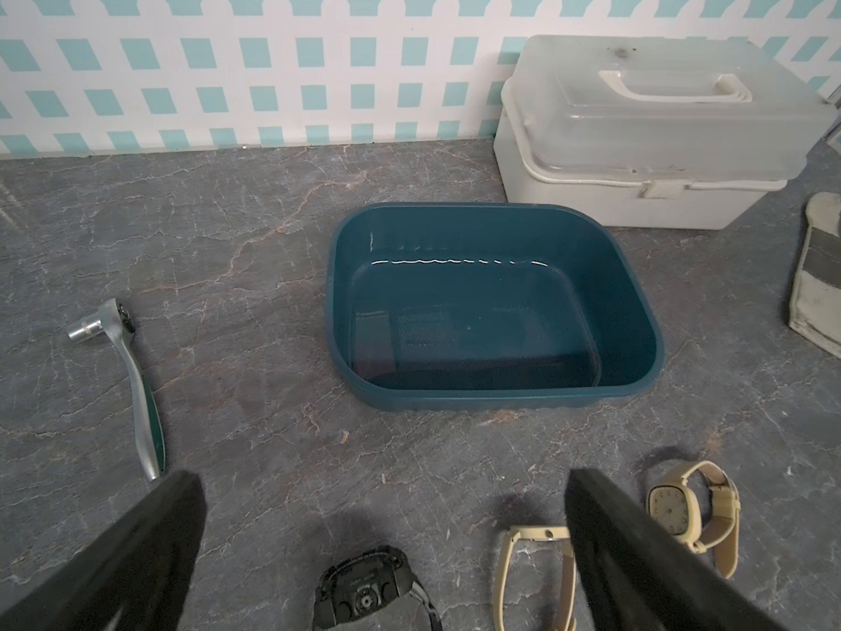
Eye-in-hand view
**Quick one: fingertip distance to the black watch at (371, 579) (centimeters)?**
approximately 15.4 cm

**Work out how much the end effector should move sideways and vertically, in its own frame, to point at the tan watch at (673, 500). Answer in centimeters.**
right: 20.1 cm, down: 15.9 cm

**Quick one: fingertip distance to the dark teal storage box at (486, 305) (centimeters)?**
approximately 28.3 cm

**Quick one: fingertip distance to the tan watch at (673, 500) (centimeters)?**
approximately 27.8 cm

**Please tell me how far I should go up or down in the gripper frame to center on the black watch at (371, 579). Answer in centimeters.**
down: 14.4 cm

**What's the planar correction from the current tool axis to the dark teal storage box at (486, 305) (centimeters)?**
right: 10.0 cm, down: 9.7 cm

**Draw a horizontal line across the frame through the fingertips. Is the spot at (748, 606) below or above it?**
below

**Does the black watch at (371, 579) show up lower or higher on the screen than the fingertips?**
lower

